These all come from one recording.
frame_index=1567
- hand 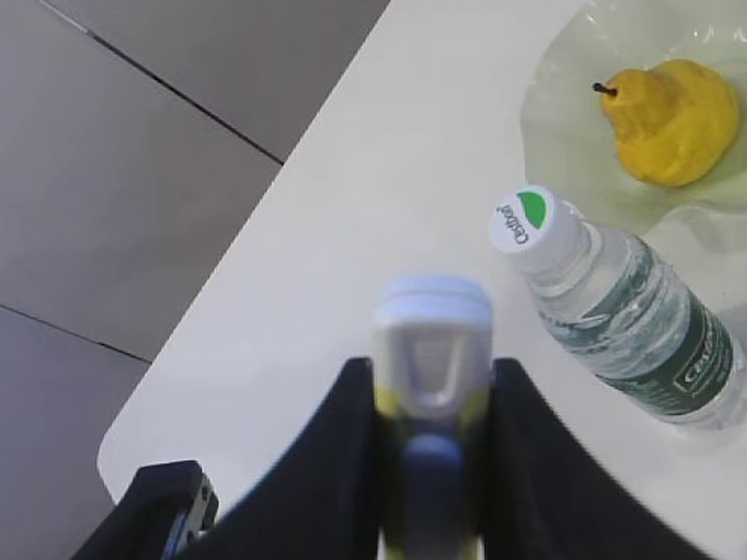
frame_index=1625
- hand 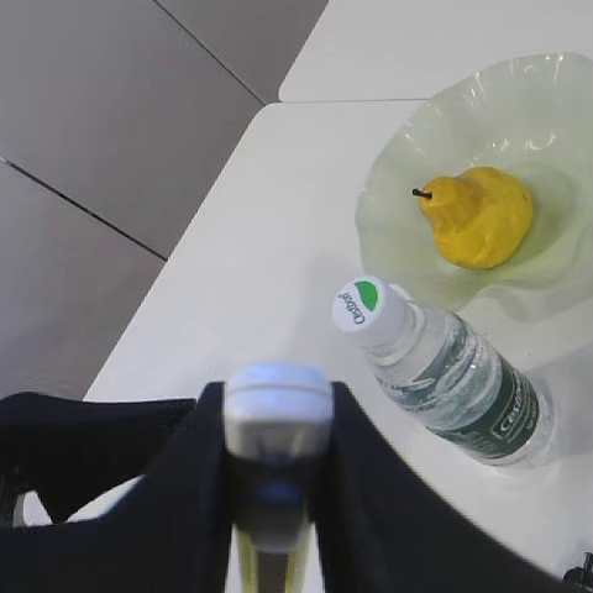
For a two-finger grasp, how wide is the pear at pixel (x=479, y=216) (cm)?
That'd be about 7.1 centimeters.
